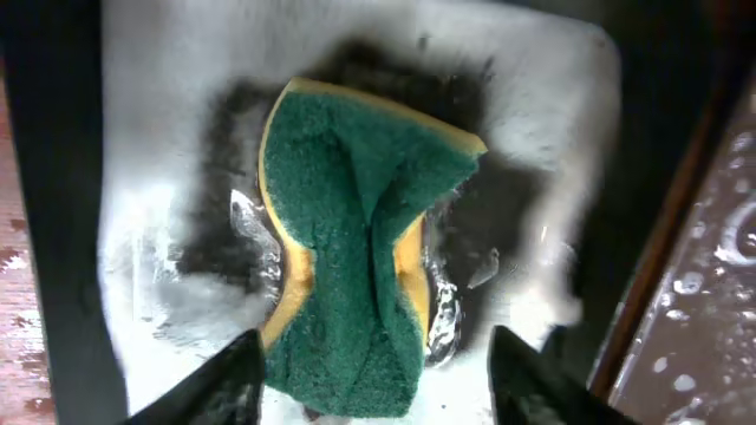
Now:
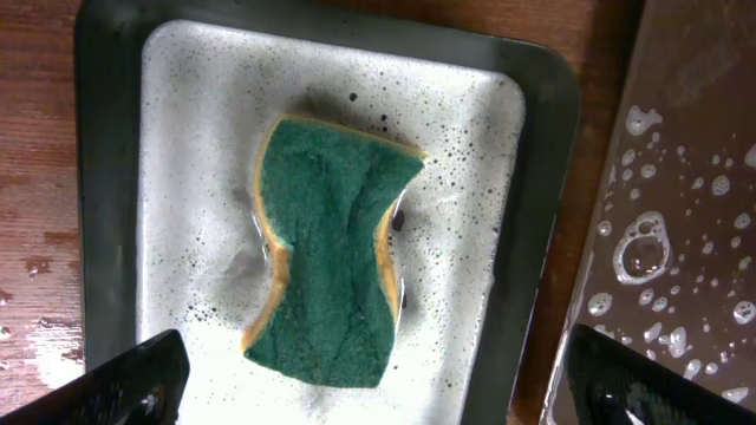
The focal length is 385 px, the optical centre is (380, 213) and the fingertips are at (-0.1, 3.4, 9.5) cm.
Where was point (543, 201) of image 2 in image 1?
[639, 210]
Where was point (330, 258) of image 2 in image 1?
[352, 268]
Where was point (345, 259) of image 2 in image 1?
[366, 266]
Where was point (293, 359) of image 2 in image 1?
[306, 383]
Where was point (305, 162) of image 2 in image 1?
[320, 149]
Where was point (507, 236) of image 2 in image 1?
[585, 250]
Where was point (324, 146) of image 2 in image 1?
[345, 128]
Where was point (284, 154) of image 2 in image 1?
[291, 139]
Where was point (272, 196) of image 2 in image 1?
[280, 194]
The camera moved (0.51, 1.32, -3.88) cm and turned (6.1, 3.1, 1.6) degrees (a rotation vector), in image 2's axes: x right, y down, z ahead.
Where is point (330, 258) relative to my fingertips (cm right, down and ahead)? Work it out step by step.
Match in image 1: (352, 268)
Lens distortion: small
With the camera's turn undone = (352, 268) rotated by (-6.1, -3.1, -1.6) degrees = (332, 312)
Disparity in y = 312 - 258 = 54 px
Pixels from centre = 312 - 213 = 99 px
Depth = (focal length * move down - pixels from centre * move ahead) / disparity = (385 * 1.32 - 99 * (-3.88)) / 54 = (508.2 - (-384.12)) / 54 = 892.32 / 54 = 16.5 cm
Right of the camera = (x - centre x) * depth / focal length = (330 - 380) * 16.5 / 385 = -2.1 cm
Down from the camera = (y - centre y) * depth / focal length = (258 - 213) * 16.5 / 385 = 1.9 cm
From the fingertips = (right, down, depth) - fingertips = (-2.1, 1.9, 16.5) - (-0.1, 3.4, 9.5) = (-2.0, -1.5, 7.0) cm
Between the fingers? no
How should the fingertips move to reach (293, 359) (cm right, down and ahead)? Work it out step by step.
Match in image 1: (306, 383)
Lens distortion: small
With the camera's turn undone = (306, 383) rotated by (-6.1, -3.1, -1.6) degrees = (285, 440)
Disparity in y = 440 - 359 = 81 px
Pixels from centre = 440 - 213 = 227 px
Depth = (focal length * move down - pixels from centre * move ahead) / disparity = (385 * 1.32 - 227 * (-3.88)) / 81 = (508.2 - (-880.76)) / 81 = 1388.96 / 81 = 17.1 cm
Right of the camera = (x - centre x) * depth / focal length = (293 - 380) * 17.1 / 385 = -3.9 cm
Down from the camera = (y - centre y) * depth / focal length = (359 - 213) * 17.1 / 385 = 6.5 cm
From the fingertips = (right, down, depth) - fingertips = (-3.9, 6.5, 17.1) - (-0.1, 3.4, 9.5) = (-3.8, 3.1, 7.6) cm
Between the fingers? no
